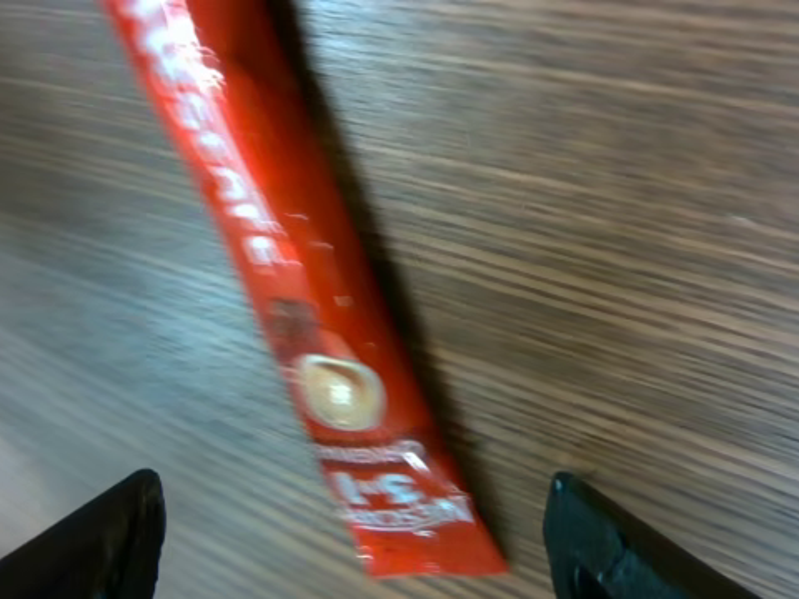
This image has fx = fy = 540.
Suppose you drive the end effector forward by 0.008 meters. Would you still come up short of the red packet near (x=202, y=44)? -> Yes.
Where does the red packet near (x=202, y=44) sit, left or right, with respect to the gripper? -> It's left for the red packet near (x=202, y=44).
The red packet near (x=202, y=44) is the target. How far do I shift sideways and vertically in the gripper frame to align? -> Move the gripper 0.023 meters left and 0.072 meters up.
